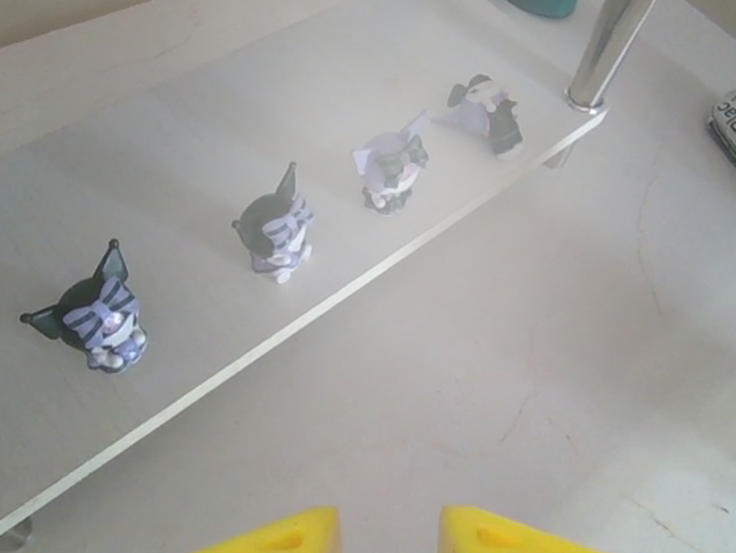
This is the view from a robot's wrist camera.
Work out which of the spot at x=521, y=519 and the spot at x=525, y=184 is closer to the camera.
spot at x=521, y=519

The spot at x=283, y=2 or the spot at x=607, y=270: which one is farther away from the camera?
spot at x=283, y=2

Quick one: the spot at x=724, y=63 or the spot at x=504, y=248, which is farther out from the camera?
spot at x=724, y=63

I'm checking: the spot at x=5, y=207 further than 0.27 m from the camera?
yes

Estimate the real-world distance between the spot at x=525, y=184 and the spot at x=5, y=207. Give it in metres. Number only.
0.365

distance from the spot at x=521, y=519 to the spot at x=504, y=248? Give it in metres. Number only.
0.195

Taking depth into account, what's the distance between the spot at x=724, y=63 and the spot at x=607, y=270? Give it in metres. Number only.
0.302

